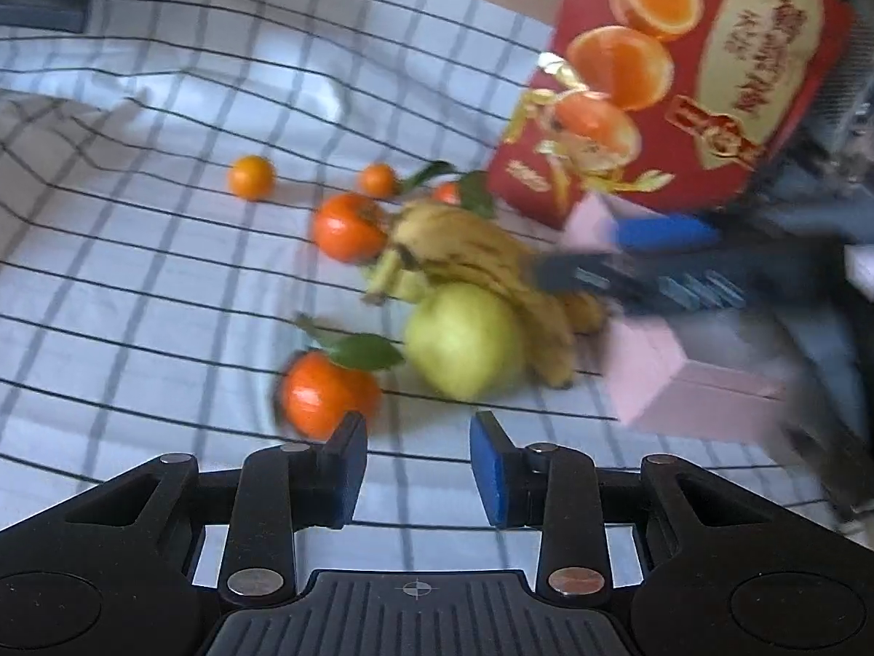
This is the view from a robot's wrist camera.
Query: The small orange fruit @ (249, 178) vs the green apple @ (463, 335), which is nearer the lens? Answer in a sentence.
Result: When the small orange fruit @ (249, 178) and the green apple @ (463, 335) are compared by distance to the camera, the closer is the green apple.
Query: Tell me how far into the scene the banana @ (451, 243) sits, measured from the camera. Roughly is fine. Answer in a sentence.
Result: The distance from the camera to the banana @ (451, 243) is 27 centimeters.
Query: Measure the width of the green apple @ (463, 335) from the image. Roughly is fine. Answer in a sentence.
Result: The real-world width of the green apple @ (463, 335) is close to 6 centimeters.
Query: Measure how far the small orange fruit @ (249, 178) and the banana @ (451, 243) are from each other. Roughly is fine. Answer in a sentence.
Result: The 3D distance between the small orange fruit @ (249, 178) and the banana @ (451, 243) comes to 16 centimeters.
